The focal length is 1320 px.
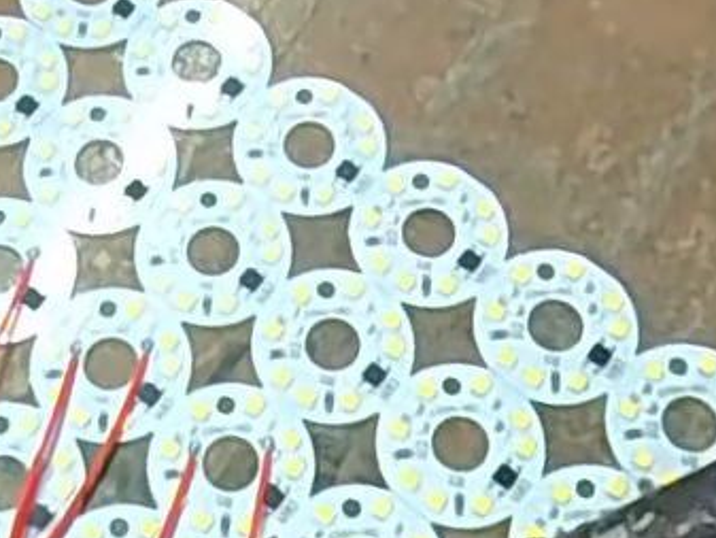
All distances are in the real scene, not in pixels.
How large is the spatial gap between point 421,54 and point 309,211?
44 mm

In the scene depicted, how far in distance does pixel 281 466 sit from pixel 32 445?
4.8 cm

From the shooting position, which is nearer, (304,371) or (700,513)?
(700,513)

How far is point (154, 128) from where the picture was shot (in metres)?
0.27

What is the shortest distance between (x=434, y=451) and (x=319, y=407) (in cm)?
2.3

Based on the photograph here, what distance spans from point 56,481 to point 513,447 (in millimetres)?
86

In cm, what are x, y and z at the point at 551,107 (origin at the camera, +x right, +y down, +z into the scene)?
(4.0, -3.4, 28.1)

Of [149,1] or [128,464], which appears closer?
[128,464]

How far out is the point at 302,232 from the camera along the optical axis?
10.51 inches

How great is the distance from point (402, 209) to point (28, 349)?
0.08 m

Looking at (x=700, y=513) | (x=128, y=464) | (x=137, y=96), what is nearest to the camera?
(x=700, y=513)

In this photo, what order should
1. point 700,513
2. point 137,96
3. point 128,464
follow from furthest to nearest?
point 137,96 > point 128,464 > point 700,513

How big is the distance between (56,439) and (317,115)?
0.09m

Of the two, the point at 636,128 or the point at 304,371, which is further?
the point at 636,128

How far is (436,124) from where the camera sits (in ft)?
0.91

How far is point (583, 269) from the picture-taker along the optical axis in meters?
0.27

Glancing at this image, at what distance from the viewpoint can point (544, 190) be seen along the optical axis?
0.900 ft

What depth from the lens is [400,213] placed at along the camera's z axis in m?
0.27

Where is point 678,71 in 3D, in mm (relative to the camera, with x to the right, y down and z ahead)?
(67, -41, 287)

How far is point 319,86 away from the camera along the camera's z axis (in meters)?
0.28

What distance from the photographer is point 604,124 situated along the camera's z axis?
0.28 meters

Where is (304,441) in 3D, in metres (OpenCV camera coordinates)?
(-0.010, 0.033, 0.251)

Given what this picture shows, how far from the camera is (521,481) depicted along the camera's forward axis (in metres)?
0.25
